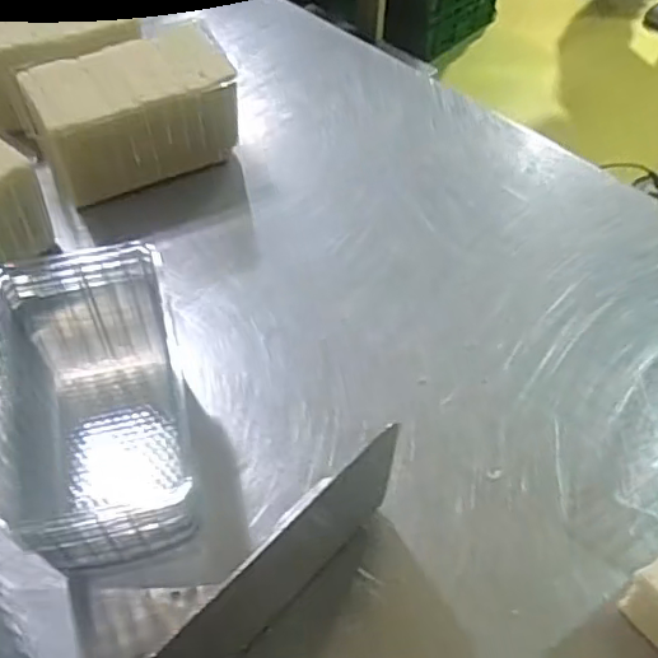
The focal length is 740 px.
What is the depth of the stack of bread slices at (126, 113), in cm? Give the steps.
Endpoints: (36, 142), (237, 75)
Real span ~ 21.0 cm
Apparent span = sqrt((237 - 36)**2 + (142 - 75)**2) = 212 px
Depth = focal length * real span / apparent span = 740 * 21.0 / 212 = 73.3 cm
